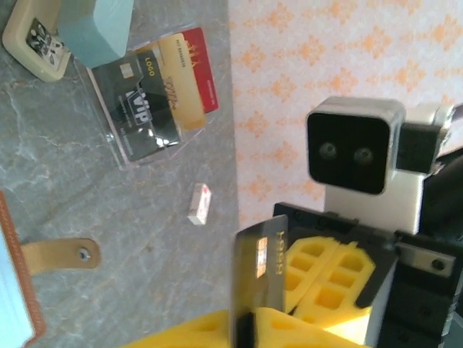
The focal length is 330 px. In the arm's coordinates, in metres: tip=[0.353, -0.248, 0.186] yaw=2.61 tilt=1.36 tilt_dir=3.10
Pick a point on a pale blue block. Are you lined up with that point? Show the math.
Pale blue block: at (93, 25)
Where the gripper would land if lowered vertically: left of the picture
Gap right in the picture ≈ 0.068 m
Gap up in the picture ≈ 0.141 m
Picture right, in the arm's axes = (cos(yaw), sin(yaw)) = (cos(2.61), sin(2.61)) = (-0.862, 0.507)
Picture up, in the arm's axes = (-sin(yaw), cos(yaw)) = (-0.507, -0.862)
Move = gap right × picture right + gap up × picture up = 0.068 × (-0.862, 0.507) + 0.141 × (-0.507, -0.862) = (-0.130, -0.087) m
New position = tip + move = (0.353, -0.248) + (-0.130, -0.087) = (0.223, -0.335) m
Length of the move = √((-0.130)² + (-0.087)²) = 0.156 m
Lined up (within 0.02 m)? 0.156 ≥ 0.02, so no
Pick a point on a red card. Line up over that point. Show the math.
Red card: at (195, 37)
Where the gripper would land if lowered vertically: left of the picture
Gap right in the picture ≈ 0.211 m
Gap up in the picture ≈ 0.206 m
Picture right, in the arm's axes = (cos(yaw), sin(yaw)) = (cos(2.61), sin(2.61)) = (-0.862, 0.507)
Picture up, in the arm's axes = (-sin(yaw), cos(yaw)) = (-0.507, -0.862)
Move = gap right × picture right + gap up × picture up = 0.211 × (-0.862, 0.507) + 0.206 × (-0.507, -0.862) = (-0.286, -0.071) m
New position = tip + move = (0.353, -0.248) + (-0.286, -0.071) = (0.067, -0.319) m
Length of the move = √((-0.286)² + (-0.071)²) = 0.295 m
Lined up before the move (within 0.02 m)? 0.295 ≥ 0.02, so no
